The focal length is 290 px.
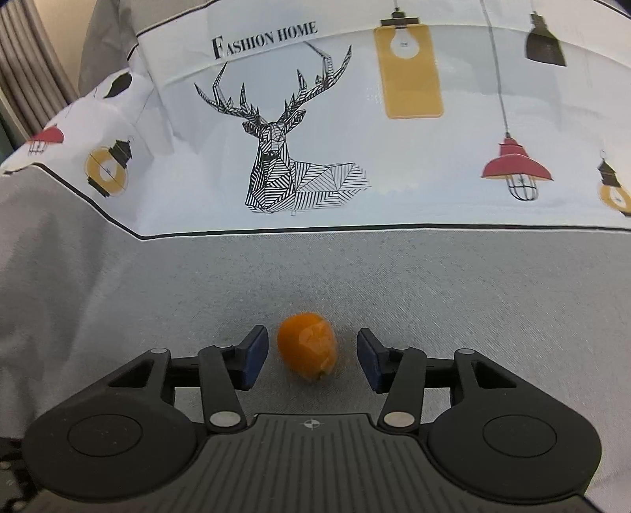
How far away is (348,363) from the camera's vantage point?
0.573 feet

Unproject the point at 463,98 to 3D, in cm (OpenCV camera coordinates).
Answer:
(15.1, -16.6, 23.5)

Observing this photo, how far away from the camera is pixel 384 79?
0.831 feet

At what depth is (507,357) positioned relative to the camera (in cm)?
14.7

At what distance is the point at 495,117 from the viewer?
229 mm

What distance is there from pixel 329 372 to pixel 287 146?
23.3cm

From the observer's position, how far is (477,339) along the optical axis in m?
0.161

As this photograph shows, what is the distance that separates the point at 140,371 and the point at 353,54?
1.062 feet

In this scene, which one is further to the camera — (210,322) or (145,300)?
(145,300)

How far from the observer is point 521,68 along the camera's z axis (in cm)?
19.7

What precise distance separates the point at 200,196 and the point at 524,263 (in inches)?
12.81

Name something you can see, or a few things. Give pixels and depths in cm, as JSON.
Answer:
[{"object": "white cloth", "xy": [454, 190], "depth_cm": 23.5}, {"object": "grey cloth", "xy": [434, 284], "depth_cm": 19.2}]

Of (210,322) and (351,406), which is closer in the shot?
(351,406)

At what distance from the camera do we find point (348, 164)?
277 mm

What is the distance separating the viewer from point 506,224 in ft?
0.669

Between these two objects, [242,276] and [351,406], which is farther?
[242,276]

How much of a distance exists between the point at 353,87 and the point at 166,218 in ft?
0.825

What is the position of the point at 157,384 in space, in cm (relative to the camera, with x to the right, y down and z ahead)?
(-4.2, 3.2, 6.6)
